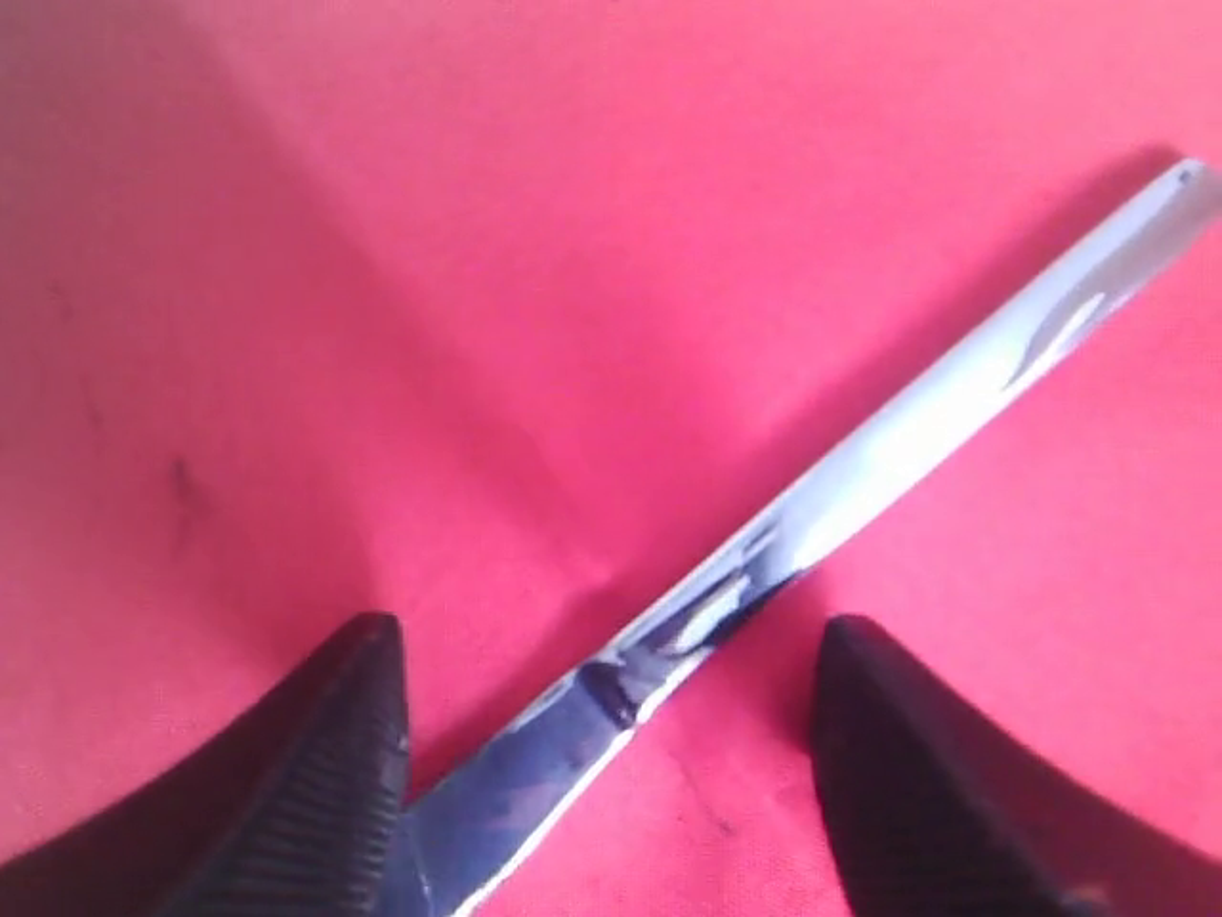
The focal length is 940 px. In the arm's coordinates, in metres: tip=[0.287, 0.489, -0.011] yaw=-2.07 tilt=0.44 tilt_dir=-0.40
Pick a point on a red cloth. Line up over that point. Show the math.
Red cloth: at (440, 314)
Going straight down, the gripper lands at: (619, 688)
Error right in the picture ~ -0.025 m
Error up in the picture ~ 0.049 m
Picture right, in the arm's axes = (cos(yaw), sin(yaw)) = (cos(-2.07), sin(-2.07)) = (-0.479, -0.878)
Picture up, in the arm's axes = (-sin(yaw), cos(yaw)) = (0.878, -0.479)
Move = error right * picture right + error up * picture up = -0.025 * (-0.479, -0.878) + 0.049 * (0.878, -0.479) = (0.055, -0.002) m
Goal = tip + move = (0.287, 0.489) + (0.055, -0.002) = (0.342, 0.487) m
Length of the move = sqrt(0.055**2 + (-0.002)**2) = 0.055 m
Lined up already (within 0.02 m)? 0.055 >= 0.02, so no
